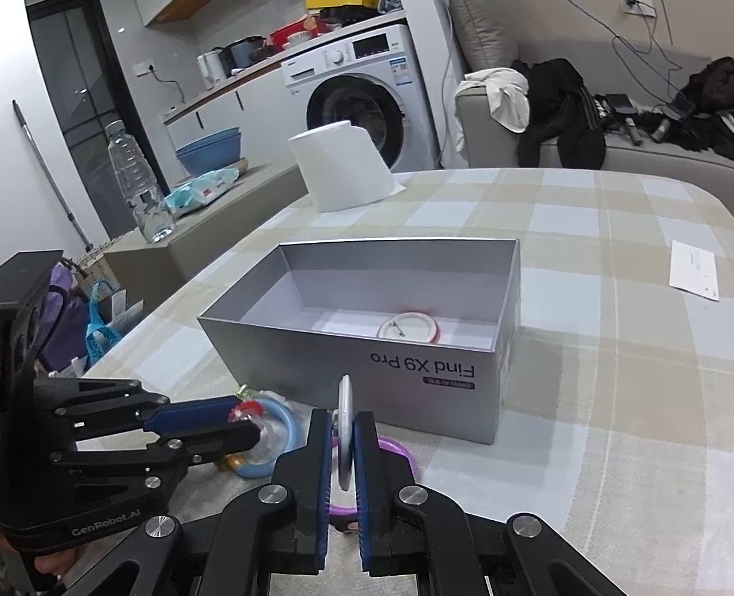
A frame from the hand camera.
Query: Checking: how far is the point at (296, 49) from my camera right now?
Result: 53.3 in
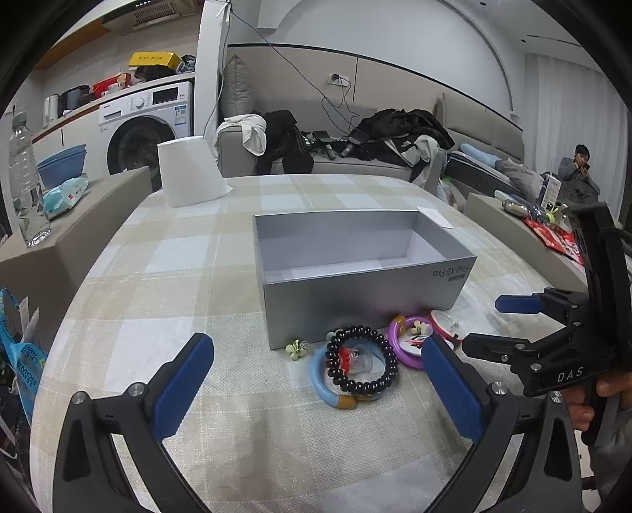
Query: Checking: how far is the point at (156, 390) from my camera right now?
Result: 2.4 in
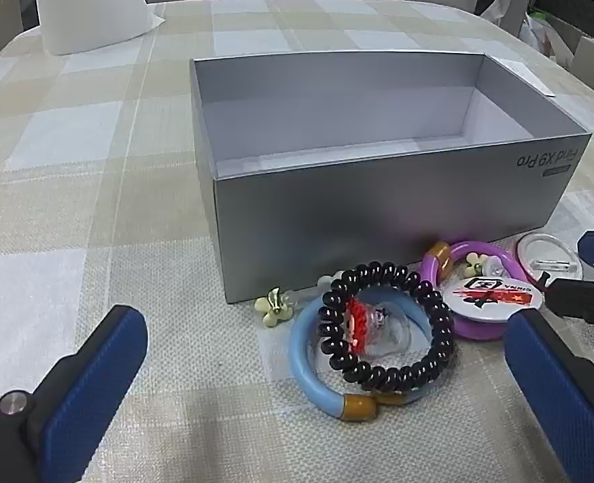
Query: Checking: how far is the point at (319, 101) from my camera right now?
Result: 8.7 in
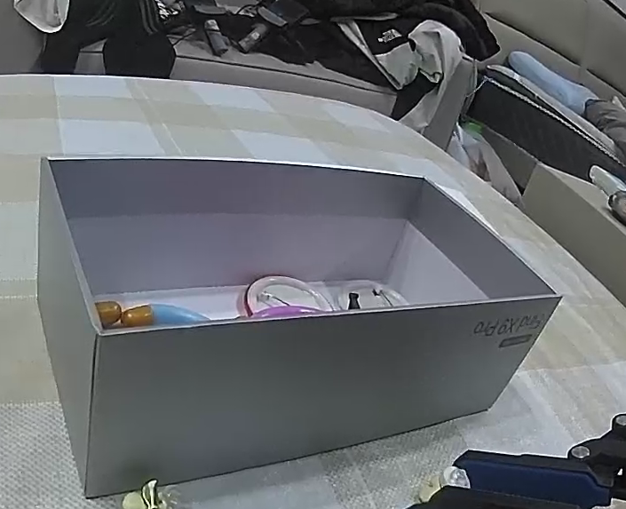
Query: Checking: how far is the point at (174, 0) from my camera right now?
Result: 50.8 in
